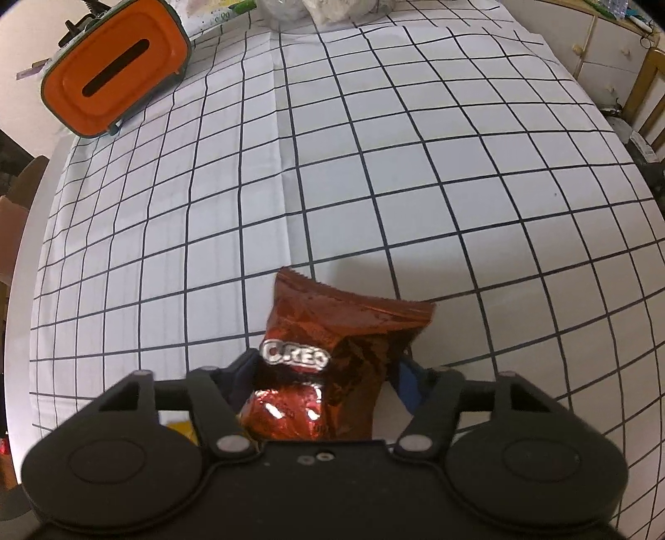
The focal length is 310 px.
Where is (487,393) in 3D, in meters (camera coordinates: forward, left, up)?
(0.076, -0.046, -0.032)

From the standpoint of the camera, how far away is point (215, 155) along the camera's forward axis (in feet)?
0.792

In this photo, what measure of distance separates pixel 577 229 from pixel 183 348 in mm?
285

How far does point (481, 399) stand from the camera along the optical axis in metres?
0.077

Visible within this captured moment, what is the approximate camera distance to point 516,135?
0.191m

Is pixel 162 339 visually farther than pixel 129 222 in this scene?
No

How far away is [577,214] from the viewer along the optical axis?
6.43 inches

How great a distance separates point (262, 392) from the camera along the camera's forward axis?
123 mm

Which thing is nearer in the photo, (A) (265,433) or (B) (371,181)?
(A) (265,433)

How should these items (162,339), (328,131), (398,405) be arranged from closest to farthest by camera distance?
(398,405) → (162,339) → (328,131)

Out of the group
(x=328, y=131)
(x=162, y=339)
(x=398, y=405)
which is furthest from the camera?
(x=328, y=131)

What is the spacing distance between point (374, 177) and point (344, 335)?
13.1cm

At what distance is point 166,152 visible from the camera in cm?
26.0

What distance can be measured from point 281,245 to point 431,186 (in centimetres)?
10.8

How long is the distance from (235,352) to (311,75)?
0.260m

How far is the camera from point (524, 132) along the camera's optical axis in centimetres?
19.1

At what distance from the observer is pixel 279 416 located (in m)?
0.118

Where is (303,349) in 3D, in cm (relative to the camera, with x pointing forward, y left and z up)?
(11.7, 0.9, -2.6)

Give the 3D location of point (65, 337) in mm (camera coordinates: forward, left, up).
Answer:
(221, 257, -54)

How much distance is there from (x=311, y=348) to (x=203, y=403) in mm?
51

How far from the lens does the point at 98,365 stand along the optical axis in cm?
20.3

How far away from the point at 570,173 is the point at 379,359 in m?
0.211

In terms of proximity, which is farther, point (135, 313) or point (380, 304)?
point (135, 313)
